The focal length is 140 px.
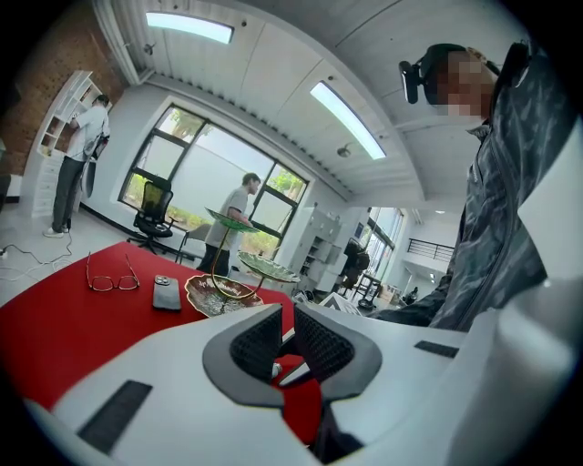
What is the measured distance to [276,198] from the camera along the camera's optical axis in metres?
3.12

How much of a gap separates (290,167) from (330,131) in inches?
52.18

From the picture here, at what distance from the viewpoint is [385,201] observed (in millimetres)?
2632

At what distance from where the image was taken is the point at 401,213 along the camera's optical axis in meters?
4.60

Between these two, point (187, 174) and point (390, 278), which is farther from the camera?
point (390, 278)

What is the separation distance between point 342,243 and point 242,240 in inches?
90.55

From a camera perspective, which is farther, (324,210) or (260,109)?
(324,210)

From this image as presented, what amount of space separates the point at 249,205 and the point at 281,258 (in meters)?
1.32

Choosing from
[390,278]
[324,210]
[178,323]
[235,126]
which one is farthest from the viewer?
[390,278]

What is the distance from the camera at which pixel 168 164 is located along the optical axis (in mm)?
2006

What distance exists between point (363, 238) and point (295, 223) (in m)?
2.69

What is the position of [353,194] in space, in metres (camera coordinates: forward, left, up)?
(3.518, -1.746, 1.109)

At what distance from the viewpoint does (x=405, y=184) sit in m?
2.15

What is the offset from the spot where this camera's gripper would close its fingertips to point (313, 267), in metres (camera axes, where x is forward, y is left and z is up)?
(2.808, -0.498, -0.658)

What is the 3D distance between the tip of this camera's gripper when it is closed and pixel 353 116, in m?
1.81

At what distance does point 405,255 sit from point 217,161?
687.2 cm

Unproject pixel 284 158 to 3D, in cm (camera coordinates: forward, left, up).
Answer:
(277.3, 12.6, 165.0)

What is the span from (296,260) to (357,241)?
242.2cm

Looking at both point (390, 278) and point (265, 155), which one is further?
point (390, 278)

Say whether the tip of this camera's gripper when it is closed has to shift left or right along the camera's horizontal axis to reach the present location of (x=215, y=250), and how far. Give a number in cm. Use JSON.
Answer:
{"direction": "left", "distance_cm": 88.8}

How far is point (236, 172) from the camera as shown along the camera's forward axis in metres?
2.65

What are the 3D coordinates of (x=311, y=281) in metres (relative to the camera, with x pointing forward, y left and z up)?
(2.978, -0.462, -1.063)

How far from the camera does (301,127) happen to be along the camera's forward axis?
210.3cm

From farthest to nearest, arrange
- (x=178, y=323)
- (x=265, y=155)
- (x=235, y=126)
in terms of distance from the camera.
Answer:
(x=265, y=155)
(x=235, y=126)
(x=178, y=323)

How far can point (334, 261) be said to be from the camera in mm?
2886

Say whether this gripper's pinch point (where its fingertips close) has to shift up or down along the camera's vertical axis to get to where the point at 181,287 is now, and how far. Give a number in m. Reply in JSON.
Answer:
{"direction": "down", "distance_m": 0.122}

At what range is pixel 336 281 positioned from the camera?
3618 millimetres
